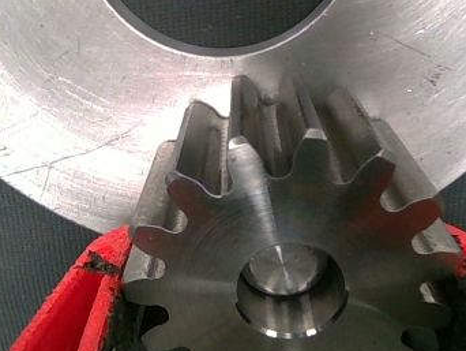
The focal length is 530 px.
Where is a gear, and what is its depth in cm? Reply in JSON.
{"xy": [292, 253], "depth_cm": 7.9}
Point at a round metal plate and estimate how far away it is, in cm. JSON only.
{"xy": [455, 11], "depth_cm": 9.6}
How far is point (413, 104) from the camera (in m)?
0.102
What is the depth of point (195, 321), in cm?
7.6
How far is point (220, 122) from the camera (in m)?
0.098
